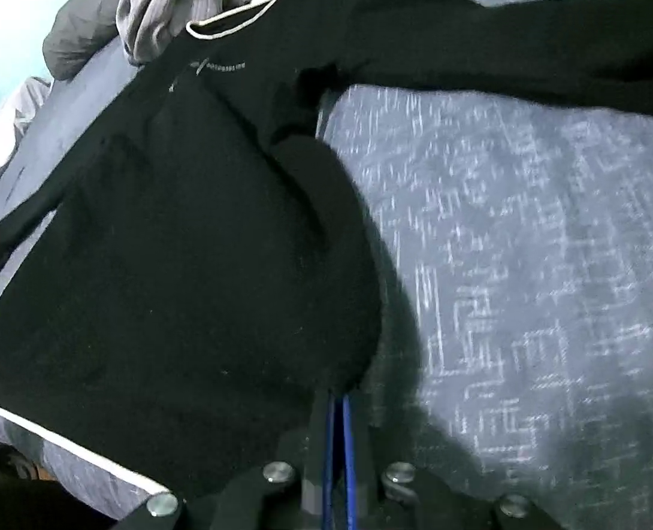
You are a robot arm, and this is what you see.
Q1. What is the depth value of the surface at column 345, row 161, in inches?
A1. Close to 9.2 in.

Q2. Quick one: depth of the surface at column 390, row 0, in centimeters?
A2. Maybe 28.4 cm.

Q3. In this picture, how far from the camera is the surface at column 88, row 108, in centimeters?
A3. About 63.0 cm.

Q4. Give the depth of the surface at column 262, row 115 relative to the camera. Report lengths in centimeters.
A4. It's roughly 29.0 cm from the lens.

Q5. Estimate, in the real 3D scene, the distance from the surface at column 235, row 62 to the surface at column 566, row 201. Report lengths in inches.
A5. I'd say 14.6 in.

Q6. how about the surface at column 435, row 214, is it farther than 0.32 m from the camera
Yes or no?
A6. No

